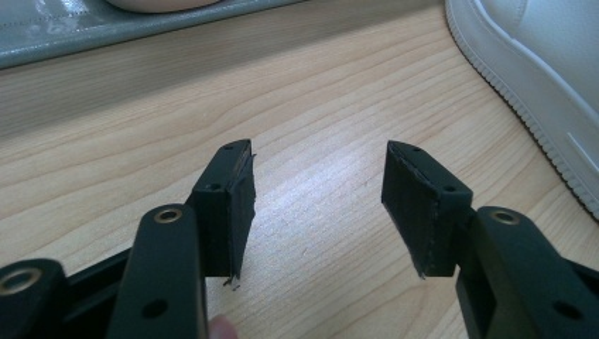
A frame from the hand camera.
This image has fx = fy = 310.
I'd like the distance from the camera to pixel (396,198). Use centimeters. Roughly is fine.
About 10 cm.
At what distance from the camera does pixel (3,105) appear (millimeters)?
About 142 mm.
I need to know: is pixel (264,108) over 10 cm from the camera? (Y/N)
Y.
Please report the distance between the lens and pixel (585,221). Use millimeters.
About 178 mm.
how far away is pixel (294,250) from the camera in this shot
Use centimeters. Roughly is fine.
About 13 cm.
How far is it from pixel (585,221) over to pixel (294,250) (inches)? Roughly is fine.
About 7 in.
